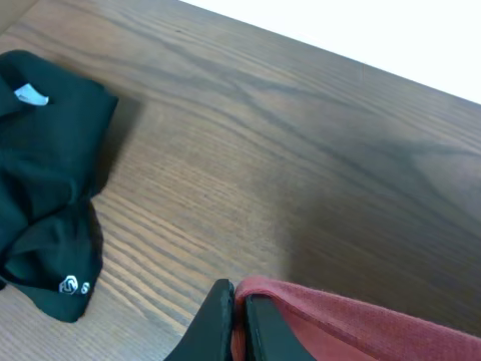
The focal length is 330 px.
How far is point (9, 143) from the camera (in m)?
0.27
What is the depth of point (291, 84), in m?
0.38
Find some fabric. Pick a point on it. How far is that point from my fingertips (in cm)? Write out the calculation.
Where the fingertips would meet: at (235, 295), depth ≈ 9.5 cm
Fabric: at (8, 150), depth ≈ 27.0 cm
Ahead = object depth − fingertip depth = 27.0 − 9.5 = 17.5 cm
Right of the fingertips ≈ -19.2 cm
Down from the fingertips ≈ -5.9 cm
Distance = √(ahead² + right² + down²) = √(17.5² + (-19.2)² + (-5.9)²) = 26.6 cm
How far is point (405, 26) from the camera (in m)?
0.33
